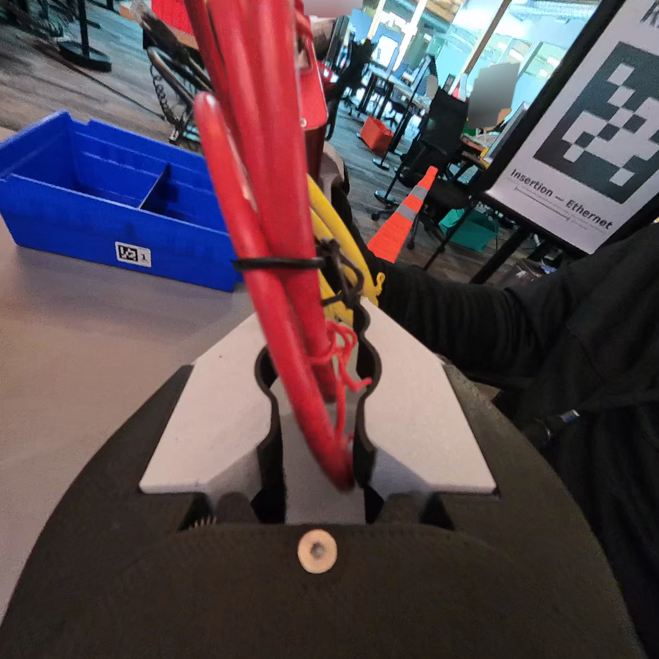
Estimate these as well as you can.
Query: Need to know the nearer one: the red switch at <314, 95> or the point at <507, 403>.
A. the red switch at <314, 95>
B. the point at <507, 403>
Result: A
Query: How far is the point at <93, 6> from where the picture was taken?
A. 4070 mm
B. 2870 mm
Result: A
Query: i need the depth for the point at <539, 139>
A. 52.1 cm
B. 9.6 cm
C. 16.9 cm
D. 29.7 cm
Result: A
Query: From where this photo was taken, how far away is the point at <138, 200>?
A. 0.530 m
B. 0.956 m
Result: A
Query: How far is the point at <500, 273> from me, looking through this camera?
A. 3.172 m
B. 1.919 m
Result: A
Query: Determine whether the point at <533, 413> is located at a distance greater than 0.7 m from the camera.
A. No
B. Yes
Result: A
